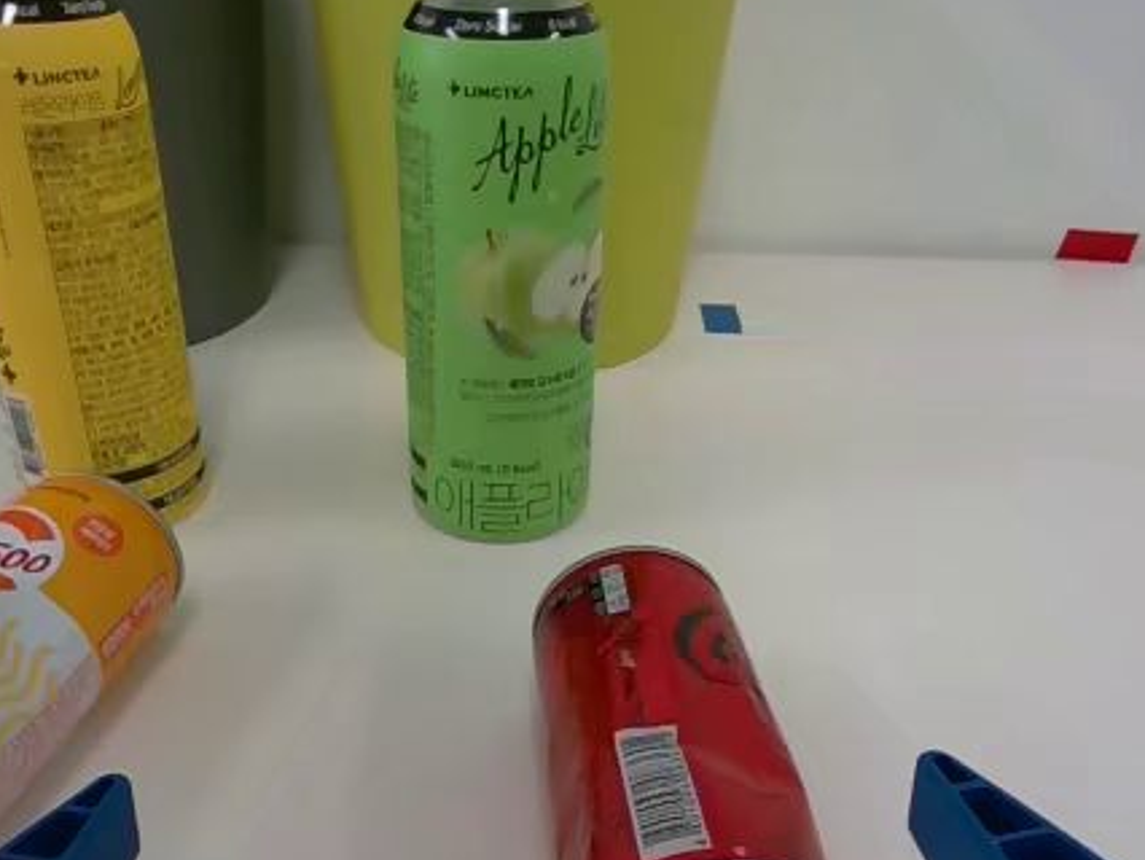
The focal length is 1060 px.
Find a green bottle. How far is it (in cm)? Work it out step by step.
Location: (506, 240)
Opposite edges: (396, 190), (603, 190)
Size in the image = 603 − 396 = 207 px
Physical size ≈ 6.1 cm
Depth = focal length × physical size ÷ size in the image = 1060 × 6.1 ÷ 207 = 31.2 cm
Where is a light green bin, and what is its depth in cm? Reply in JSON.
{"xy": [665, 4], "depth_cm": 40.0}
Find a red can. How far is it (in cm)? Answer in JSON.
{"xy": [675, 788], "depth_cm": 19.3}
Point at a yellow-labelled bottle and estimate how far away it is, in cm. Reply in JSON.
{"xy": [52, 213], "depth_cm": 29.5}
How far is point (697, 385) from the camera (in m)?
0.47
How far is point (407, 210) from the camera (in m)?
0.31
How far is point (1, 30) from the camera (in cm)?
27.2
